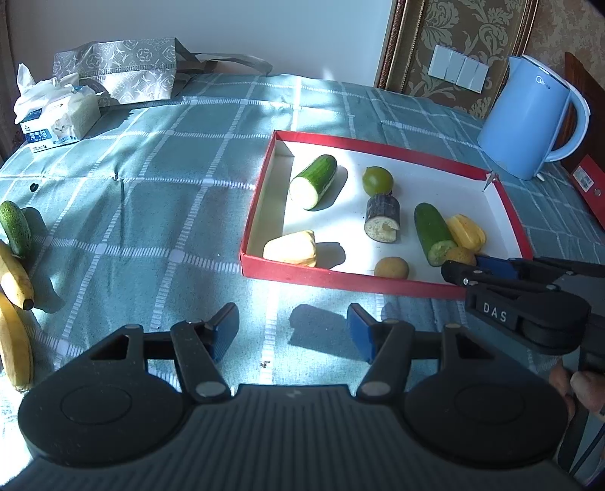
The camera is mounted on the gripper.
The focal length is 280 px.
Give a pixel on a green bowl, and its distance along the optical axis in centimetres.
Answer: I don't see a green bowl.
Point to a red-rimmed white tray, then give the depth in centimetres.
Answer: (378, 145), 33 centimetres
